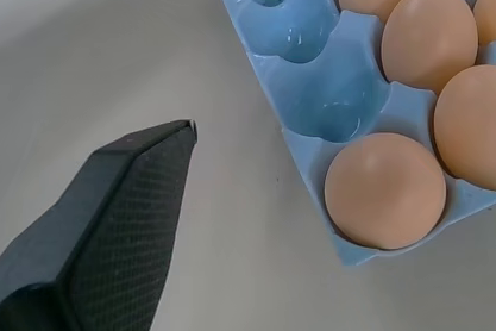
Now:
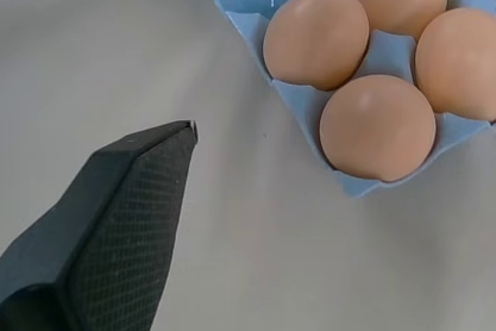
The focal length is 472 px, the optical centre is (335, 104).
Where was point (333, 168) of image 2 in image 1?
[335, 230]
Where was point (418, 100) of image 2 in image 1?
[428, 164]
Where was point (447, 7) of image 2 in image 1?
[476, 60]
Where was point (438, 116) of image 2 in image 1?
[451, 182]
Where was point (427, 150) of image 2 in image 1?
[435, 220]
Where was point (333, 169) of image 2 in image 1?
[334, 232]
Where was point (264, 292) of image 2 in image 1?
out of view
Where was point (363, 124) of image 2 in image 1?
[366, 187]
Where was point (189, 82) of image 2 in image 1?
[213, 116]
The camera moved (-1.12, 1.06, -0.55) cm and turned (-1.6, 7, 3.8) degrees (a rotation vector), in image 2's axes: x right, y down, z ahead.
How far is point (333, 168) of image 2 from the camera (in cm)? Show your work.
In image 1: (335, 230)
Lens distortion: small
Corrected for the turn = (335, 230) rotated by (1.6, -7, -3.8) degrees = (285, 218)
Disparity in y = 218 − 168 = 50 px
Pixels from centre = 218 − 104 = 114 px
Depth = (focal length × move down − pixels from centre × move ahead) / disparity = (472 × 1.06 − 114 × (-0.55)) / 50 = (500.32 − (-62.7)) / 50 = 563.02 / 50 = 11.3 cm
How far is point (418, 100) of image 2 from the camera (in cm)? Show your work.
In image 1: (428, 164)
Lens distortion: small
Corrected for the turn = (428, 164) rotated by (1.6, -7, -3.8) degrees = (372, 145)
Disparity in x = 372 − 418 = -46 px
Pixels from centre = 372 − 335 = 37 px
Depth = (focal length × move right − pixels from centre × move ahead) / disparity = (472 × (-1.12) − 37 × (-0.55)) / (-46) = (-528.64 − (-20.35)) / (-46) = -508.29 / (-46) = 11.0 cm
